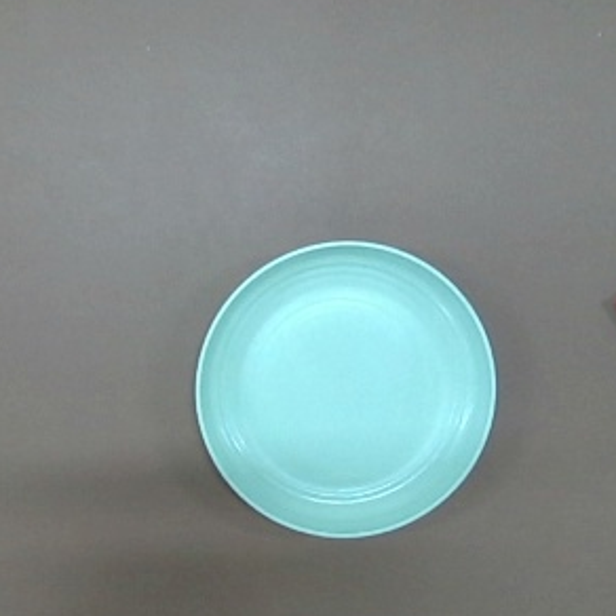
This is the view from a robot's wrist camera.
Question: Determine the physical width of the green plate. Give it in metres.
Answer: The span of the green plate from edge to edge is 0.196m.

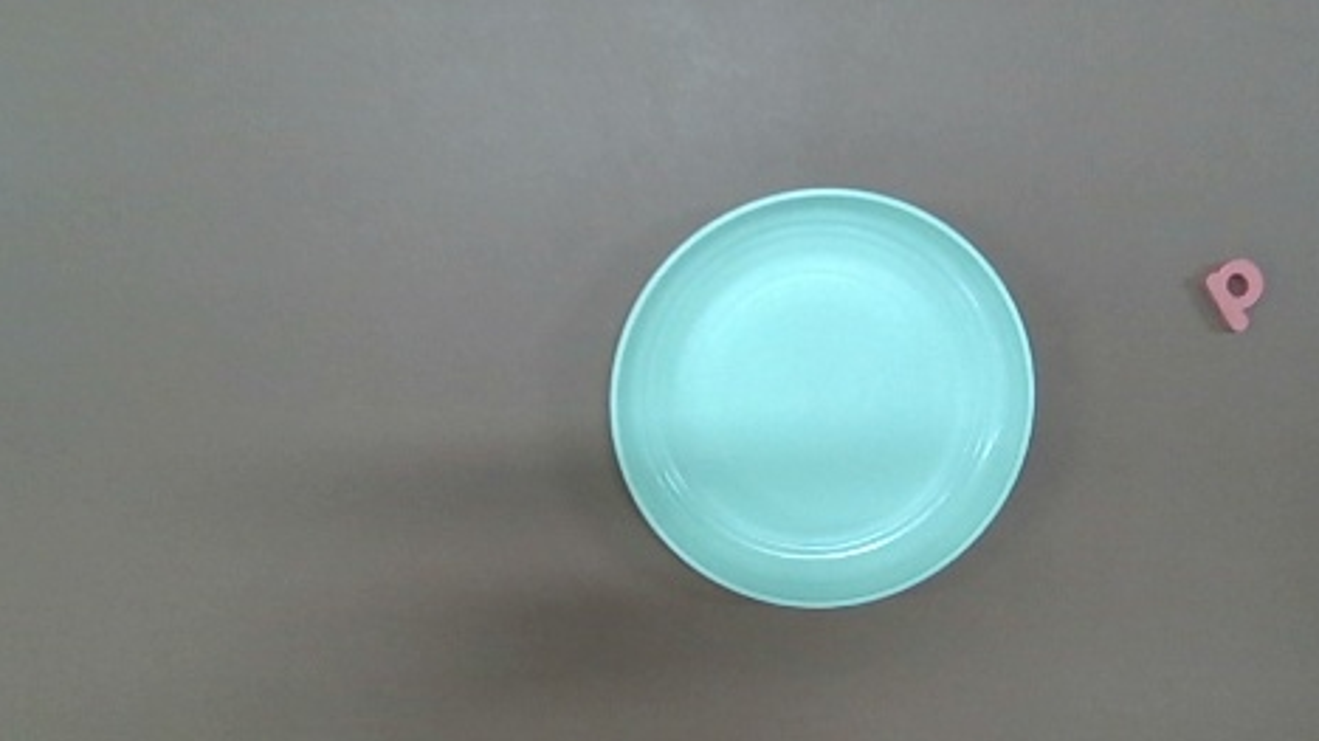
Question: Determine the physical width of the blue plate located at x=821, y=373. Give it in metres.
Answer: The span of the blue plate located at x=821, y=373 from edge to edge is 0.196m.

